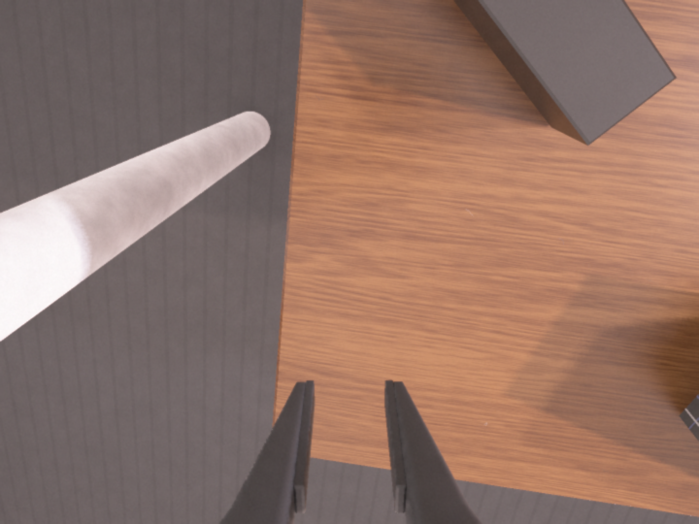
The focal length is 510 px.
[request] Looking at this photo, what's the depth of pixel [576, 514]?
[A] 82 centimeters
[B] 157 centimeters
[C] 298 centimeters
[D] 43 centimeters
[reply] [B] 157 centimeters
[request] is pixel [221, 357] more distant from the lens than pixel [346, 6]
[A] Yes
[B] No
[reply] [A] Yes
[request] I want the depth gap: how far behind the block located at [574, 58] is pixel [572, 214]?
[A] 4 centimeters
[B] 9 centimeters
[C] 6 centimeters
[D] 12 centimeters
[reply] [B] 9 centimeters
